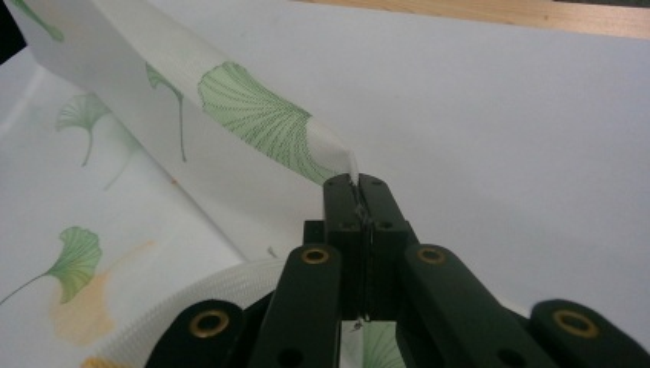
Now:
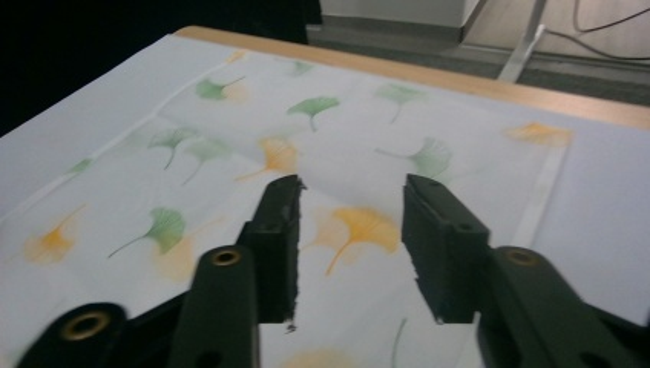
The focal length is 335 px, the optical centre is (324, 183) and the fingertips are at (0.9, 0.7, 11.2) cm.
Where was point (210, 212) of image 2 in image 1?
[135, 233]
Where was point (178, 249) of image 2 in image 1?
[87, 293]
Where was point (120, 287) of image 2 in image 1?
[5, 359]
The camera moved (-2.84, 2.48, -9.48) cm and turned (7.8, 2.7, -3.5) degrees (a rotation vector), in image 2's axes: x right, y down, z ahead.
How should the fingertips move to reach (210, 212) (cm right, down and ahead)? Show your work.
Same point in image 1: (135, 233)
Lens distortion: small
Without the rotation = (135, 233) rotated by (-7.8, -2.7, 3.5) degrees = (103, 270)
Disparity in x = 103 - 210 = -107 px
Pixels from centre = 103 - 324 = -221 px
Depth = (focal length × move right - pixels from centre × move ahead) / disparity = (335 × (-2.84) - (-221) × (-9.48)) / (-107) = (-951.4 - 2095.08) / (-107) = -3046.48 / (-107) = 28.5 cm
Right of the camera = (x - centre x) × depth / focal length = (210 - 324) × 28.5 / 335 = -9.7 cm
Down from the camera = (y - centre y) × depth / focal length = (212 - 183) × 28.5 / 335 = 2.5 cm
Offset = (right, down, depth) - fingertips = (-9.7, 2.5, 28.5) - (0.9, 0.7, 11.2) = (-10.6, 1.8, 17.3) cm
Between the fingers? no
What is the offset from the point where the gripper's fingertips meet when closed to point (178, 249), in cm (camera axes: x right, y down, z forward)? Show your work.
Same point in image 1: (87, 293)
Lens distortion: small
Without the rotation = (87, 293) rotated by (-7.8, -2.7, 3.5) degrees = (40, 335)
Disparity in x = 40 - 178 = -138 px
Pixels from centre = 40 - 324 = -284 px
Depth = (focal length × move right - pixels from centre × move ahead) / disparity = (335 × (-2.84) - (-284) × (-9.48)) / (-138) = (-951.4 - 2692.32) / (-138) = -3643.72 / (-138) = 26.4 cm
Right of the camera = (x - centre x) × depth / focal length = (178 - 324) × 26.4 / 335 = -11.5 cm
Down from the camera = (y - centre y) × depth / focal length = (249 - 183) × 26.4 / 335 = 5.2 cm
Offset = (right, down, depth) - fingertips = (-11.5, 5.2, 26.4) - (0.9, 0.7, 11.2) = (-12.4, 4.5, 15.2) cm
Between the fingers? no
